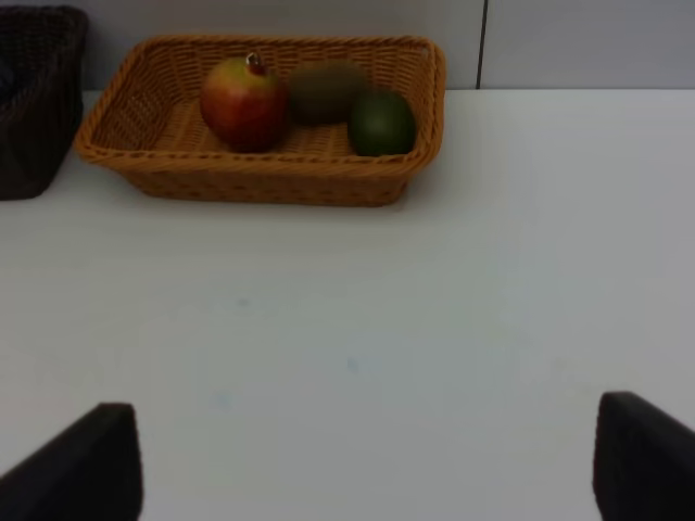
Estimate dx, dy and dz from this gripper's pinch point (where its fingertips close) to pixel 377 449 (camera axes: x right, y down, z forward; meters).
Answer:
(0.015, 0.083, 0.284)

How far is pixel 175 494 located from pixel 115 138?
317 mm

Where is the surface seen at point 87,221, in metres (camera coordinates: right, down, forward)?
(-0.223, -0.037, 0.570)

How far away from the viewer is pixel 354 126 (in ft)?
1.841

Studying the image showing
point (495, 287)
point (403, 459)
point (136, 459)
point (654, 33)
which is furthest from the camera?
point (654, 33)

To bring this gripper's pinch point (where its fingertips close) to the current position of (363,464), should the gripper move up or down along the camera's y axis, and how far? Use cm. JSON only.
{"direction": "down", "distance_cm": 9.0}

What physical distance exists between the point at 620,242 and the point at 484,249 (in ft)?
0.344

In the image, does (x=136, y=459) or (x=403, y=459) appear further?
(x=403, y=459)

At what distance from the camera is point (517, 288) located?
489mm

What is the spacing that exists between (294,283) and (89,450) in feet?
1.328

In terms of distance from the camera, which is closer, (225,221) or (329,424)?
(329,424)

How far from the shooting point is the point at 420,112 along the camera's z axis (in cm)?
57.5

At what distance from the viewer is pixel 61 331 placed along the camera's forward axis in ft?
1.592

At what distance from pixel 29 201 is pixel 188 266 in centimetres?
18.3

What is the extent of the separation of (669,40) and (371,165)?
339 mm

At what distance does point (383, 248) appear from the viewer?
0.527 meters

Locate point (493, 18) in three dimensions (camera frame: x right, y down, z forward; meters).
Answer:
(0.141, -0.233, 0.625)

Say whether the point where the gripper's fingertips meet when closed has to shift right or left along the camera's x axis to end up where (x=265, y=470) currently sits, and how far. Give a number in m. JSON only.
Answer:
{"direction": "left", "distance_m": 0.053}

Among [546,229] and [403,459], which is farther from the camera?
[546,229]

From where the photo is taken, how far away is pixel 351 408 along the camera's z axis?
0.425 m

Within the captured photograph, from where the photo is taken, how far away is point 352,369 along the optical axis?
447 mm

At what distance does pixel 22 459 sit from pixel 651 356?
411mm

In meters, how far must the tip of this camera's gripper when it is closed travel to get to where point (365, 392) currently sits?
0.318

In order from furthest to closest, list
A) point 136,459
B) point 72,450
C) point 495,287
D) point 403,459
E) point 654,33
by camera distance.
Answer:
point 654,33
point 495,287
point 403,459
point 136,459
point 72,450

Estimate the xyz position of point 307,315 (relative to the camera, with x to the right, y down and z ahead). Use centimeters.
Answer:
(-2.7, 3.7, 48.3)

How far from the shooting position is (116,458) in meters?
0.110

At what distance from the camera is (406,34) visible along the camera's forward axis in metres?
0.643
